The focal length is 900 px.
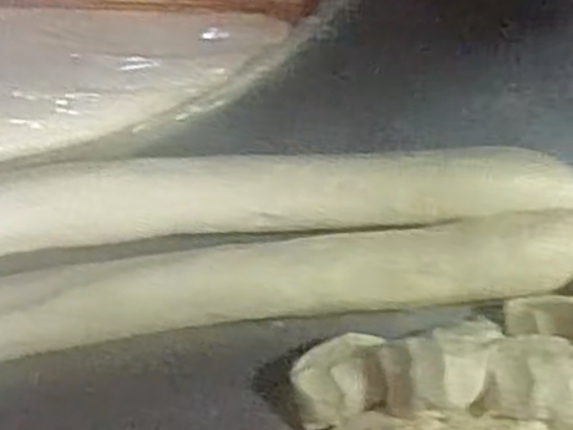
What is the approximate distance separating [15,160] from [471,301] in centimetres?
35.5

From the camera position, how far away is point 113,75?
0.699 metres

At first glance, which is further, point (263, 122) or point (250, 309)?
point (263, 122)

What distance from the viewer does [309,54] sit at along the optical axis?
2.435 feet

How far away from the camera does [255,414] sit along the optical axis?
2.135 feet

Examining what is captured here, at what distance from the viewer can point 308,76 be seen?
74.6 cm

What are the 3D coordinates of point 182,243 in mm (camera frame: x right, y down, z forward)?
(-78, 21, 670)

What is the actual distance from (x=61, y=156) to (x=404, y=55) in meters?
0.287

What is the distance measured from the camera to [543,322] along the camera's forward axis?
2.130 ft

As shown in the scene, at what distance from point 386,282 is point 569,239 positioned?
137mm

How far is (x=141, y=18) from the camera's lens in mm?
701

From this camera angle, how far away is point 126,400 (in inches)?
25.55

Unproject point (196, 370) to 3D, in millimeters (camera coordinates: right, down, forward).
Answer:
(-66, 111, 652)

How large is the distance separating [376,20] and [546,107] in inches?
5.95

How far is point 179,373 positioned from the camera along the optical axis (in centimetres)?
65.2

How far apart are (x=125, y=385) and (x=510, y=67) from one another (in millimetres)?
395

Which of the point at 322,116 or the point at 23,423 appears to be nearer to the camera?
the point at 23,423

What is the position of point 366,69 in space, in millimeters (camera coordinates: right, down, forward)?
(64, -119, 747)

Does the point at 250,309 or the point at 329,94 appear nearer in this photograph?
the point at 250,309

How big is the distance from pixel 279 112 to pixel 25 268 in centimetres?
24.4

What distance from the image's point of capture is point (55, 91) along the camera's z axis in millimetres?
684
